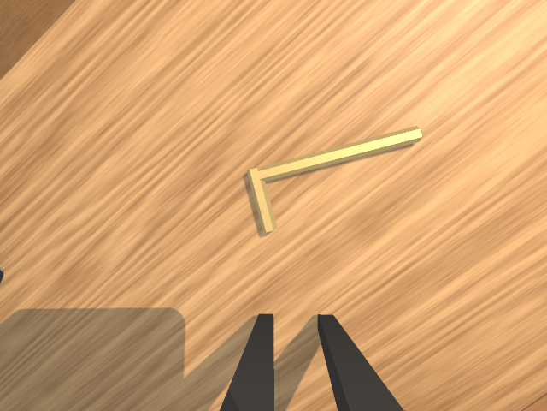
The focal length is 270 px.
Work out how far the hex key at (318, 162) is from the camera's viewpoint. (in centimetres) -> Maybe 10.0cm.
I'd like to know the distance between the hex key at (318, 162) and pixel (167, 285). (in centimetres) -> Somewhere around 7.9cm.
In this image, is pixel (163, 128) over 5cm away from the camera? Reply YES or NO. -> YES
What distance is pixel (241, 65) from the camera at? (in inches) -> Around 4.0in.
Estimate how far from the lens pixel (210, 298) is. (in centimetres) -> About 11.4cm.
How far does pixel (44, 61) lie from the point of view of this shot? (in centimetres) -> The depth is 10.5cm.
